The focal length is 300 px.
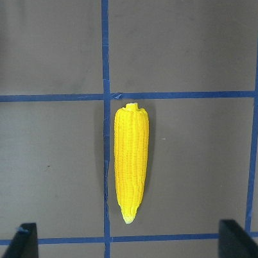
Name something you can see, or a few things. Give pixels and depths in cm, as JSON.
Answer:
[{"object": "corn", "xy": [131, 162], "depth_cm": 43.7}]

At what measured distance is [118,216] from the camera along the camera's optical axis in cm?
49.8

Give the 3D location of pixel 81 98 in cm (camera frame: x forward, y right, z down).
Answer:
(45.4, -7.4, -4.7)

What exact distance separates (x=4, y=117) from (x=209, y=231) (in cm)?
38.5

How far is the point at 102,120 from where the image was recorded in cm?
46.5

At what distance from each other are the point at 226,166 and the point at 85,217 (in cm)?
24.6

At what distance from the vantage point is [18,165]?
46.2 centimetres

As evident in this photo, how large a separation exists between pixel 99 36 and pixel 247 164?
0.314m

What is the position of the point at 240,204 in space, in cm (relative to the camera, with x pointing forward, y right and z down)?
(51.8, 18.5, 12.6)

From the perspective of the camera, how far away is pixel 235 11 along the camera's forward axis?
0.456 m

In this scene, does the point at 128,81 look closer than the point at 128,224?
Yes

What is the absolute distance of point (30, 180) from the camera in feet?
1.539

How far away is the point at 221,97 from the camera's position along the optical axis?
0.479m

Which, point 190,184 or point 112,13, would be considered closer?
point 112,13

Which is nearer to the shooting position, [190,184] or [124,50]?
[124,50]

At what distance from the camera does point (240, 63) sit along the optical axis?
0.472 meters

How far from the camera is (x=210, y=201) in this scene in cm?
51.1

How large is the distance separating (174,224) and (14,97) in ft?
1.090
